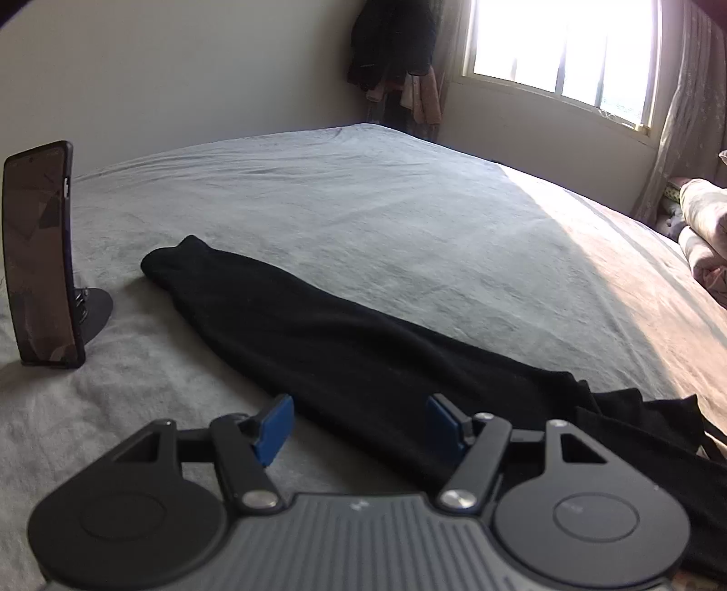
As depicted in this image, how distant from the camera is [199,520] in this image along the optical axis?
0.167 ft

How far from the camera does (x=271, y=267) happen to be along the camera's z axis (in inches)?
11.76

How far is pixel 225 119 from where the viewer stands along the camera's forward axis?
4.673 ft

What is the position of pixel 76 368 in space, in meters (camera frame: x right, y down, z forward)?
(-0.204, 0.035, 0.180)

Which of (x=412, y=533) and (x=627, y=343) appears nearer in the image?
(x=412, y=533)

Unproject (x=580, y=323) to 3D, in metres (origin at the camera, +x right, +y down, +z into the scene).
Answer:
(0.230, 0.003, 0.297)

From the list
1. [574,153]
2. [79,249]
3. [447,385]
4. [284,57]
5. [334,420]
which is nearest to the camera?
[334,420]

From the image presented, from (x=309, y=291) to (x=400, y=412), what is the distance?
13.3cm

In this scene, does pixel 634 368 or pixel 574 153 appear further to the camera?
pixel 574 153

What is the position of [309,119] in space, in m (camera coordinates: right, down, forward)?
(-0.309, -1.259, 1.856)

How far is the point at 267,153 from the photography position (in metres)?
0.772

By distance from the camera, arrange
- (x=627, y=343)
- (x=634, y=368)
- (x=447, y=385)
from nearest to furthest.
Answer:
(x=447, y=385), (x=634, y=368), (x=627, y=343)

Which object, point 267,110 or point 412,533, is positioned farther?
point 267,110

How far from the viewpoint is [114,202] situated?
0.446m

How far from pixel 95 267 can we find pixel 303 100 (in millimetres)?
1944

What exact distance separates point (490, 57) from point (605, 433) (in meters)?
2.632

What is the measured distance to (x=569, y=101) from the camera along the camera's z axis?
158.1 centimetres

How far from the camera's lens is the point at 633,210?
1562 millimetres

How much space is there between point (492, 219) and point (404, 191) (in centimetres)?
16.6

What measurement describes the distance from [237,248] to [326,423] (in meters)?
0.232

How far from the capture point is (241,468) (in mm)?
72

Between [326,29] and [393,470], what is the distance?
7.664 feet

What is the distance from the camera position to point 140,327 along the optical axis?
222 mm
